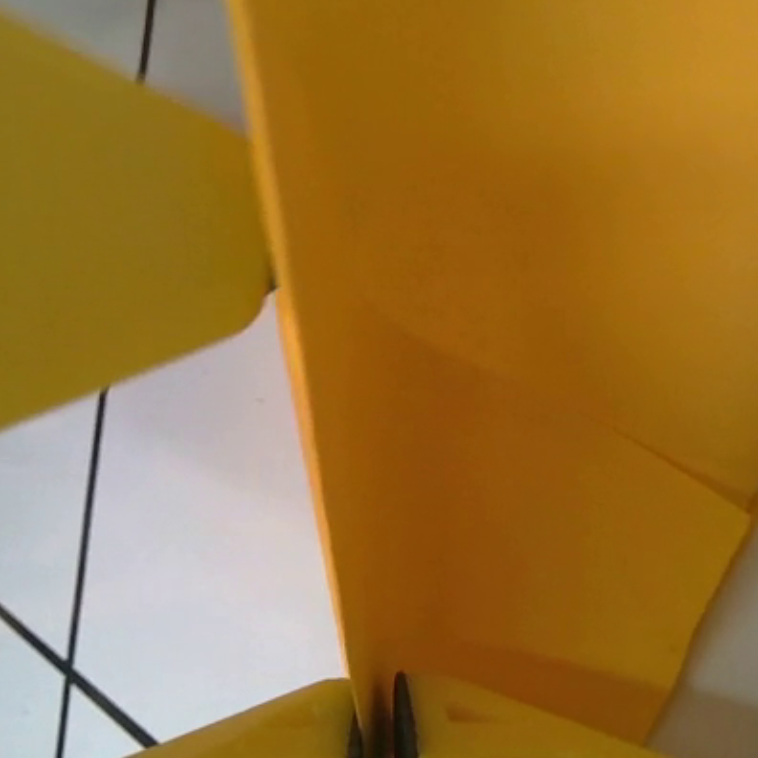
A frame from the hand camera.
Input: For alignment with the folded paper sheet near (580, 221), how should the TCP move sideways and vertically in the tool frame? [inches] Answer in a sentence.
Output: For the TCP to aim directly at the folded paper sheet near (580, 221), the required in-plane correction is 1 inch right and 2 inches up.
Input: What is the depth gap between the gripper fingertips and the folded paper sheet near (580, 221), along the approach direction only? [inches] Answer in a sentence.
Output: The fingertips would come level with the folded paper sheet near (580, 221) after a forward move of 1 inch.
